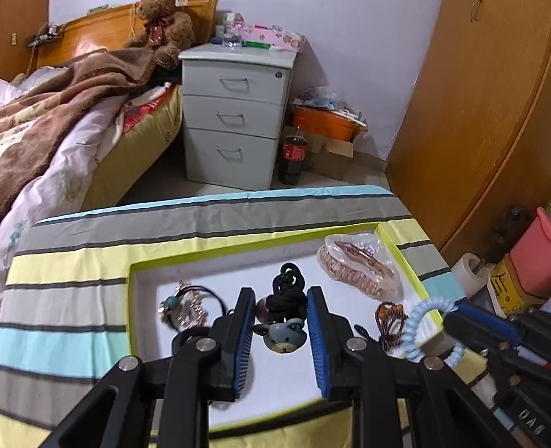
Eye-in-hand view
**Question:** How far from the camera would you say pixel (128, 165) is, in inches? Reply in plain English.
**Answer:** That's 26.8 in.

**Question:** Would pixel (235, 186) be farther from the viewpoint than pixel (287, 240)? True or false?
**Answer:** True.

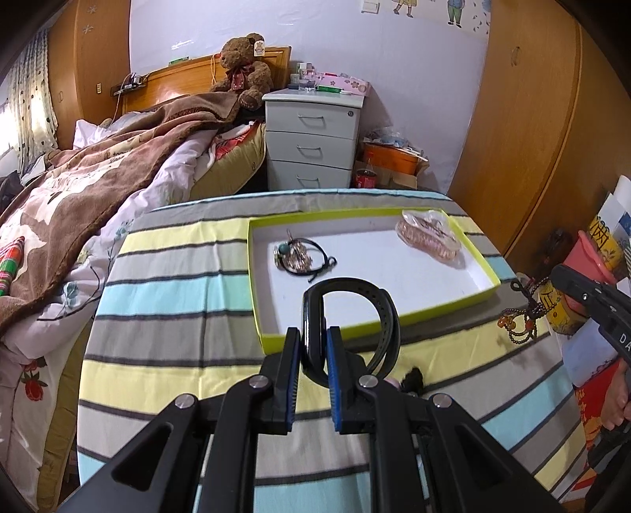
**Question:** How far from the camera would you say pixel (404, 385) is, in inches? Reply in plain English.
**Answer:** That's 6.7 in.

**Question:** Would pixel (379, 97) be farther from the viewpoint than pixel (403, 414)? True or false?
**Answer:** True.

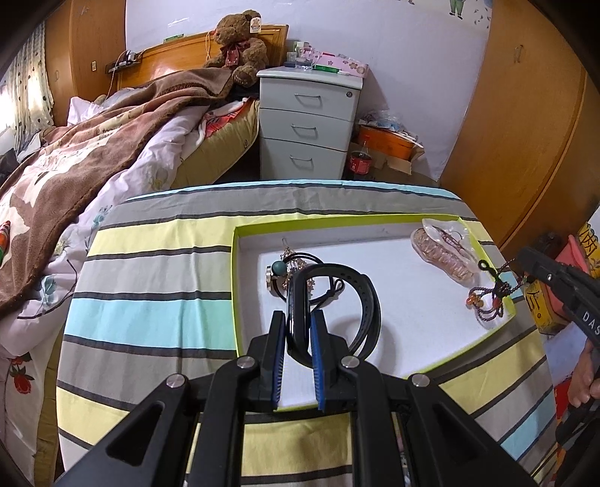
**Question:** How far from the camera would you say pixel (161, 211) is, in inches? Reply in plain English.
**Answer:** That's 9.8 in.

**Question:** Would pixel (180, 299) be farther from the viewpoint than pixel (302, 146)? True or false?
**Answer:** False.

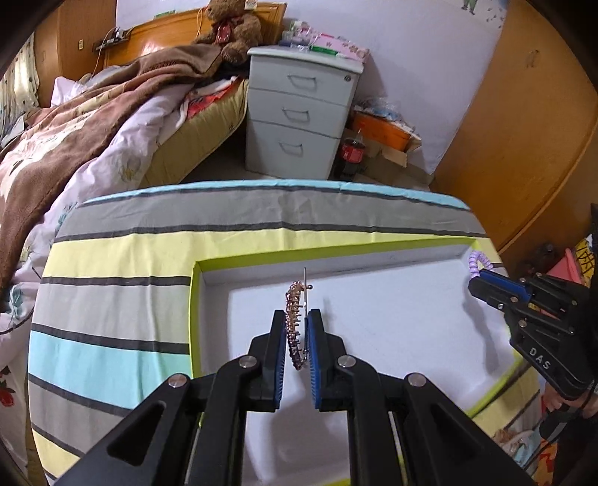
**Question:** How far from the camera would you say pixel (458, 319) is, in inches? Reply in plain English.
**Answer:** That's 7.0 in.

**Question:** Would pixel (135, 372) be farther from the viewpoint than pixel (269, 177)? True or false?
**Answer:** False.

